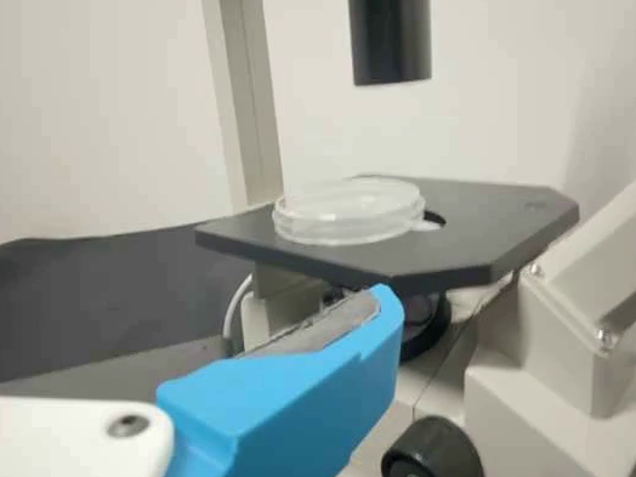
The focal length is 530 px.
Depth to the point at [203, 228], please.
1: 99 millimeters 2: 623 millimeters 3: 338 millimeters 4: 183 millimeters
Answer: 3: 338 millimeters
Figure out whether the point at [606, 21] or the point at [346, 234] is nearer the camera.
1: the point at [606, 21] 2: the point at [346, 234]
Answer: 2: the point at [346, 234]
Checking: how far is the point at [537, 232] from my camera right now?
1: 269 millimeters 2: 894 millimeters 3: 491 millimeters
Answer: 1: 269 millimeters
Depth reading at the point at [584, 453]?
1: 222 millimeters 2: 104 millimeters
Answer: 1: 222 millimeters
